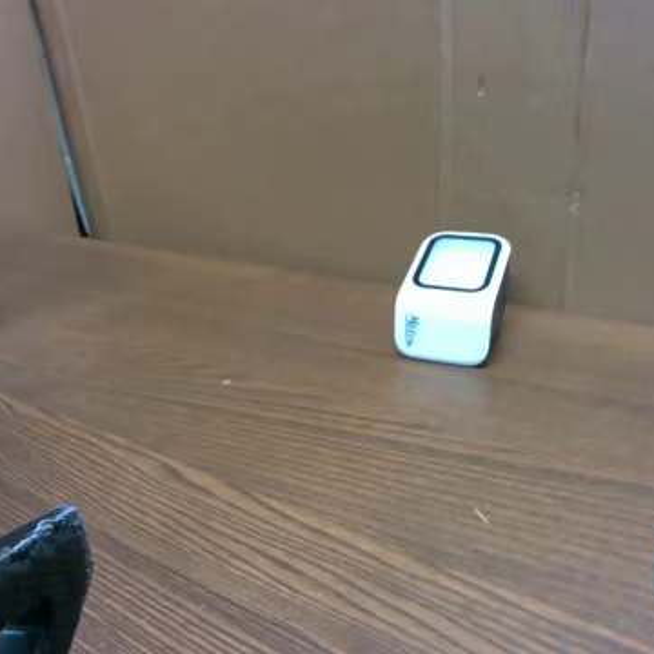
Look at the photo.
gripper opening for the white barcode scanner - 9.5 cm
